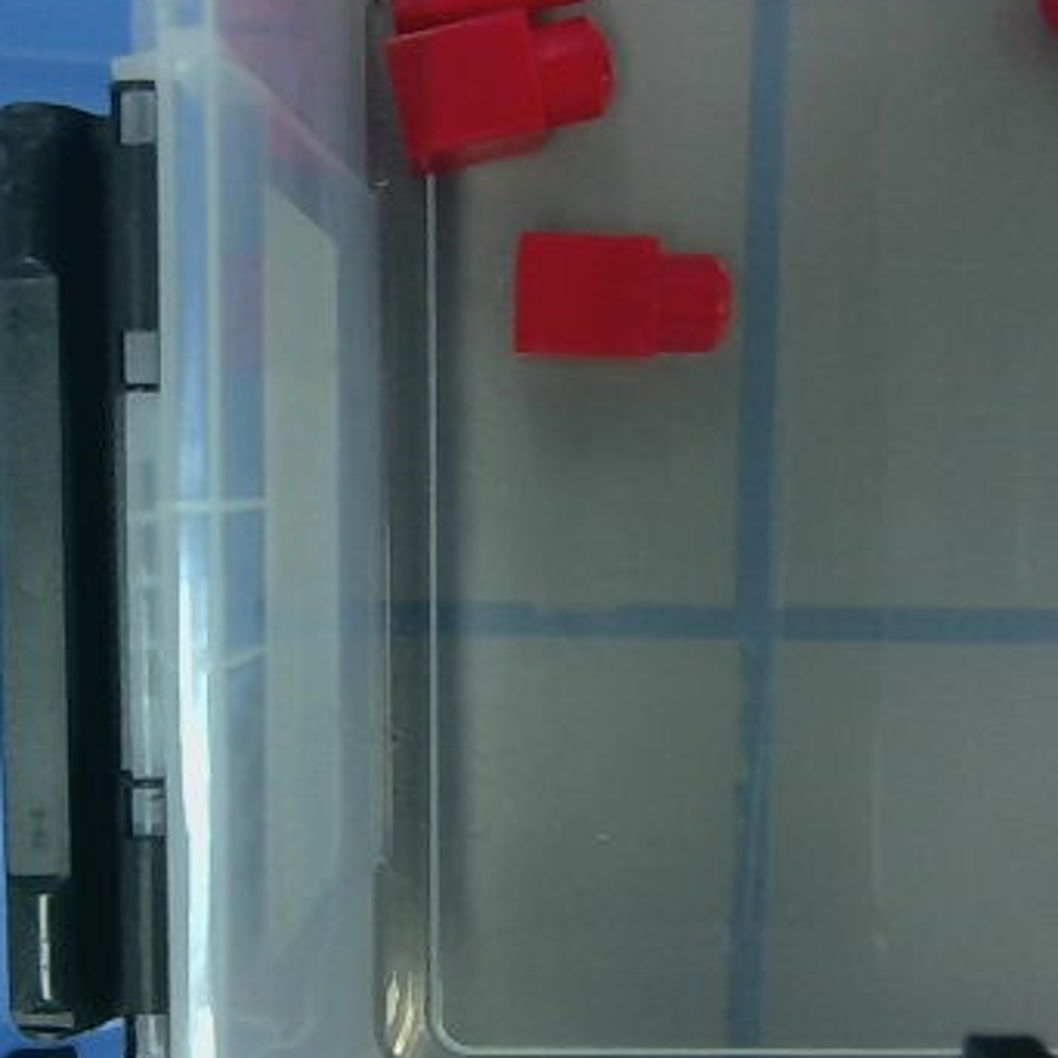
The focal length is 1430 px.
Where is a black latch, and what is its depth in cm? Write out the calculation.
Position in the image: (72, 177)
Edges: (72, 110), (84, 1029)
Size in the image = sqrt((84 - 72)^2 + (1029 - 110)^2) = 919 px
True size ≈ 17.0 cm
Depth = focal length * true size / size in the image = 1430 * 17.0 / 919 = 26.5 cm
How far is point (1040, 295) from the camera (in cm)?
39.3
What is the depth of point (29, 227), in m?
0.259
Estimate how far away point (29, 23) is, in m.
0.386
